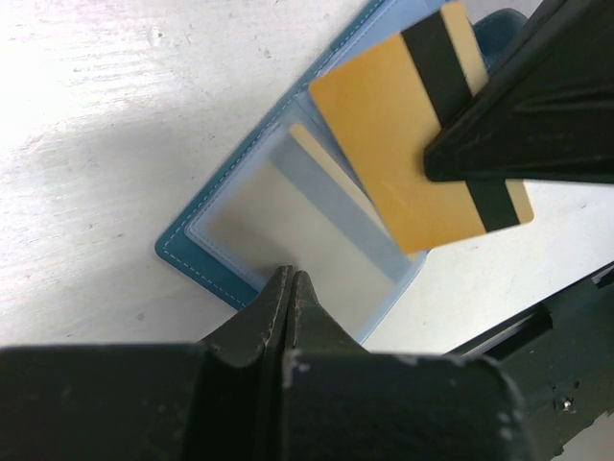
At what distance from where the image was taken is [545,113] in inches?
4.32

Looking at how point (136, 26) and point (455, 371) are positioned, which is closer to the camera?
point (455, 371)

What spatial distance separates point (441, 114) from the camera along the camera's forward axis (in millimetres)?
127

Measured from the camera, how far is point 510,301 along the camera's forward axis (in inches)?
9.37

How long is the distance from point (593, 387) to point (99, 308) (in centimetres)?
37.7

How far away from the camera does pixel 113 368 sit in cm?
3.2

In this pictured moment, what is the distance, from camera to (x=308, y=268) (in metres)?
0.164

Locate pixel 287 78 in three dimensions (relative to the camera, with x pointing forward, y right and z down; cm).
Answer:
(14.2, -0.7, -5.9)

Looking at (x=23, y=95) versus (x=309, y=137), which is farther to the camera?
(x=309, y=137)

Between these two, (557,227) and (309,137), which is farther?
(557,227)

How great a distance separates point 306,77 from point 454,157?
6.3 centimetres

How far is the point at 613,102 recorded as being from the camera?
0.329 feet

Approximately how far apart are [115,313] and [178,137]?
0.221 ft

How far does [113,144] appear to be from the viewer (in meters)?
0.123

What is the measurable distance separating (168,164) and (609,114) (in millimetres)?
136

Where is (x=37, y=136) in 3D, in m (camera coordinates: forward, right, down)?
(0.114, -0.081, -0.030)

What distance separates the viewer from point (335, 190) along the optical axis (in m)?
0.159

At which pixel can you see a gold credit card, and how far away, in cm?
(393, 144), 13.8 cm
